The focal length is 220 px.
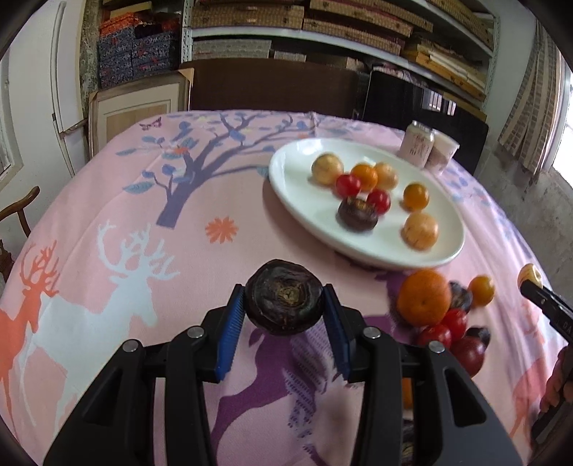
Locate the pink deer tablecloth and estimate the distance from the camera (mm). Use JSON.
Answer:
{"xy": [122, 214], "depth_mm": 199}

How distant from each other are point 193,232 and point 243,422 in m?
0.168

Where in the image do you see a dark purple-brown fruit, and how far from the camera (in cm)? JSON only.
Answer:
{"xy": [284, 298], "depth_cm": 10.6}

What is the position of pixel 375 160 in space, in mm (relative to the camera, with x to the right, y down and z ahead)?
(145, -118, 331)

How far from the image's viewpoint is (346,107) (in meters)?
0.994

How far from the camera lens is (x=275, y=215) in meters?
0.229

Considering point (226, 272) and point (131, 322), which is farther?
point (226, 272)

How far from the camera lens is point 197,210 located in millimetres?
222

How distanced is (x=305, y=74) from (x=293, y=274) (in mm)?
1102

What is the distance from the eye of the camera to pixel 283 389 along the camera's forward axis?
0.117 m

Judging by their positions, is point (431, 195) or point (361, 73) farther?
point (361, 73)

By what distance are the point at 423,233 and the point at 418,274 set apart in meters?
0.071

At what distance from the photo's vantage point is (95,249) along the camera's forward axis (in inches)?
6.09

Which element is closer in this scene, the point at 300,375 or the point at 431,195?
the point at 300,375

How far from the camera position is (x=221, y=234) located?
202mm

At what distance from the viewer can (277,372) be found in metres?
0.126

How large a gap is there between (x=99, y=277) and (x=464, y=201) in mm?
549

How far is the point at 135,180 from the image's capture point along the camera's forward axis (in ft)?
0.812

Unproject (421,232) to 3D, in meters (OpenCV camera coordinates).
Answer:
(0.139, -0.001, 0.200)
